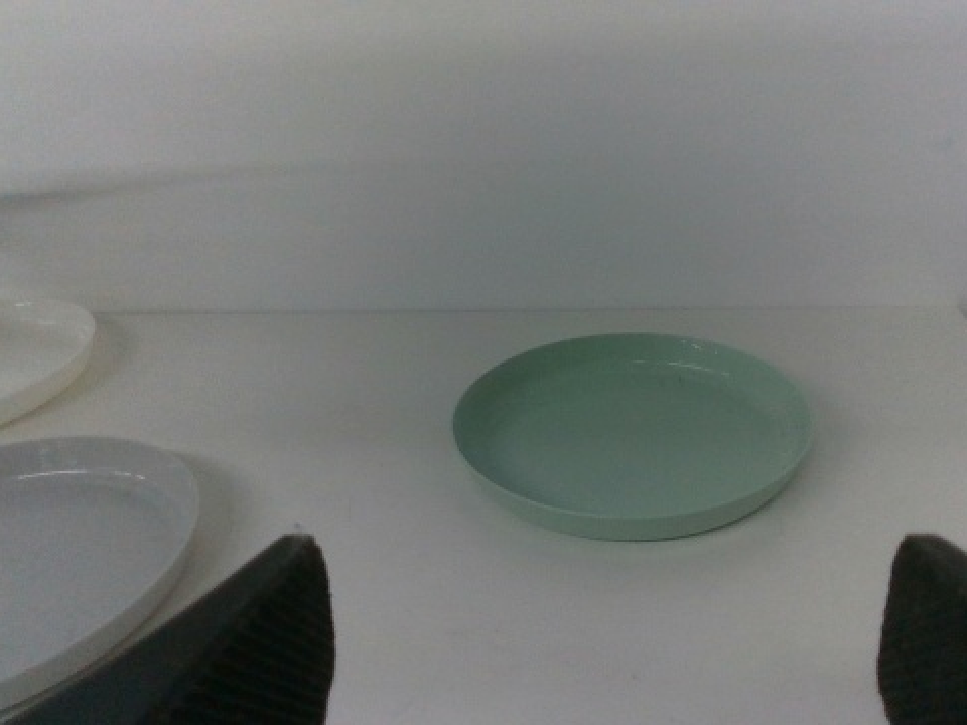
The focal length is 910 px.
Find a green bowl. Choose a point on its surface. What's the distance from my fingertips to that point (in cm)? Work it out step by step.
Where the fingertips would meet: pixel (603, 612), depth ~ 11.9 cm
Green bowl: pixel (633, 433), depth ~ 49.3 cm
Forward = object depth - fingertip depth = 49.3 - 11.9 = 37.4 cm
Right of the fingertips ~ 4.0 cm
Down from the fingertips ~ 0.4 cm
Total distance = sqrt(forward**2 + right**2 + down**2) = sqrt(37.4**2 + 4.0**2 + 0.4**2) = 37.6 cm
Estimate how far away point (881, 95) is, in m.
0.572
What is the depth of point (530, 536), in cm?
41.8
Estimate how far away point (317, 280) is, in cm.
65.4
